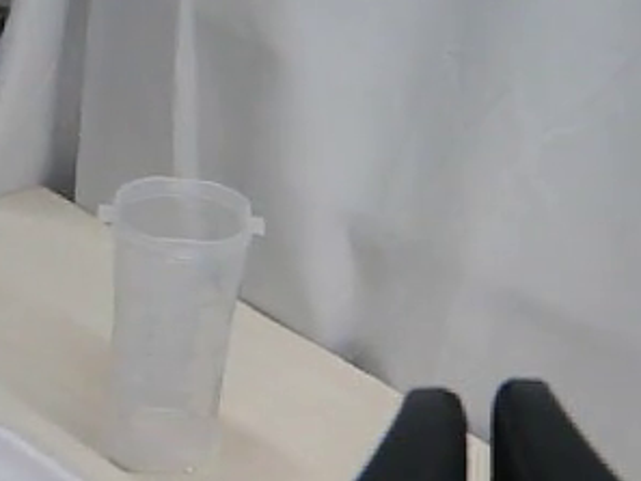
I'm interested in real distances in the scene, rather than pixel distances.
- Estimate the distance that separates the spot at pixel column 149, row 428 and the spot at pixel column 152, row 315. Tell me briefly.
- Approximately 7.9 cm.
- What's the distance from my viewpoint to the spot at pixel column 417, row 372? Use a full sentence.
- The spot at pixel column 417, row 372 sits about 79.9 cm away.
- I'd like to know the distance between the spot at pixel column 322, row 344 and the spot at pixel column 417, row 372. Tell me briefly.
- ~9.0 cm
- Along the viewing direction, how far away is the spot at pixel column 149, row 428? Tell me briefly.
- About 68.5 cm.
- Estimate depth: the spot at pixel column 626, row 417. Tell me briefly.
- I'd estimate 70.1 cm.
